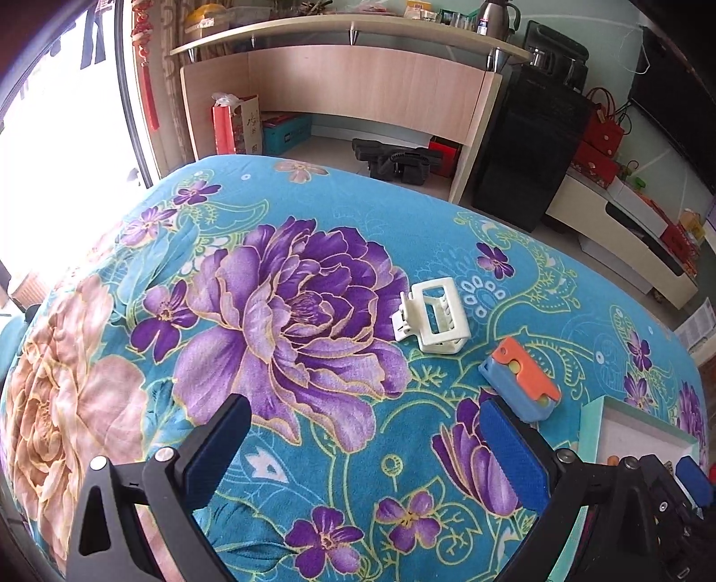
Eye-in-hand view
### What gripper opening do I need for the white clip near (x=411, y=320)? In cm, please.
About 5.4cm, judging by the image.

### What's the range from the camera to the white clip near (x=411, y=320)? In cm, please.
I'd estimate 18.3cm.

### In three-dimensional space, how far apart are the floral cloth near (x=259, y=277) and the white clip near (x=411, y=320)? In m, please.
0.132m

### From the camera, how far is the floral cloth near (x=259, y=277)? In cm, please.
It's roughly 22.3cm from the lens.

